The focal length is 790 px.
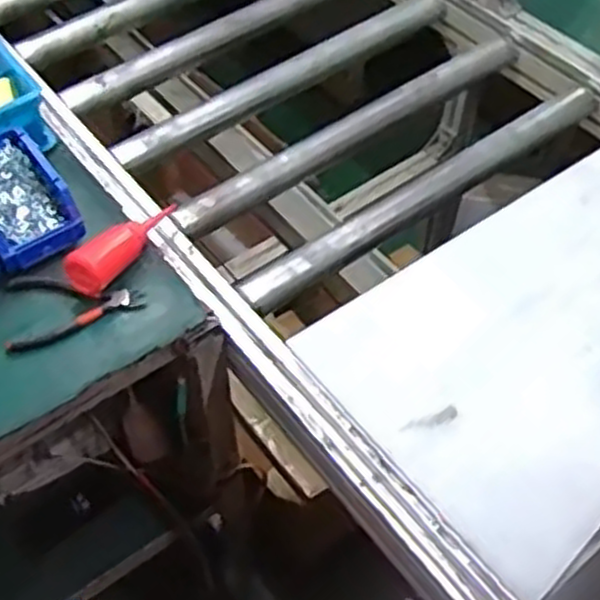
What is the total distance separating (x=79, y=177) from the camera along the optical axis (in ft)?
3.255

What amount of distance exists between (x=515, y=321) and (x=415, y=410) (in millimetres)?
163

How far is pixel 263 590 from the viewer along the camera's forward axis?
1.394 metres

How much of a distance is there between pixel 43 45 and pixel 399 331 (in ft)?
2.395

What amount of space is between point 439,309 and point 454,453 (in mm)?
164

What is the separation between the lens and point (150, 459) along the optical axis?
117.5cm

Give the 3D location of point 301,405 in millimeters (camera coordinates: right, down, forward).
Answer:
(1, 108, 806)

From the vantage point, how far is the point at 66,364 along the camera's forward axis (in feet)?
2.586

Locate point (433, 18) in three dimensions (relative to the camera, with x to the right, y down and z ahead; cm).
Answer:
(20.6, -43.5, 126.0)

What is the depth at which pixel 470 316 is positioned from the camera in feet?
2.819

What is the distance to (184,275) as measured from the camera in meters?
0.888

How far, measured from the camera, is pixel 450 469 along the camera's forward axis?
761 millimetres

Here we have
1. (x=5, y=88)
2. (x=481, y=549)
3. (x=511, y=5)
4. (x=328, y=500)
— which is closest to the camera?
(x=481, y=549)

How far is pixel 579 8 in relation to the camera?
1.205 m

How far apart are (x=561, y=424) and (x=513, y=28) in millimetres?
655

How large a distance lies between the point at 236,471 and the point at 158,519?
152 millimetres

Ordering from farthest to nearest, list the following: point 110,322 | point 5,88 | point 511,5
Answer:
point 511,5 > point 5,88 > point 110,322

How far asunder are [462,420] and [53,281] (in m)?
0.458

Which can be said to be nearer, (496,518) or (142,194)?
(496,518)

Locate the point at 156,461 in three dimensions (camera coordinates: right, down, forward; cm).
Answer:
(-21.8, 24.5, 117.5)

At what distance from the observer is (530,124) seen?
1079 millimetres

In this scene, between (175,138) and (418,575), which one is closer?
(418,575)

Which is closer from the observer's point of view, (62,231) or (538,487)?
(538,487)
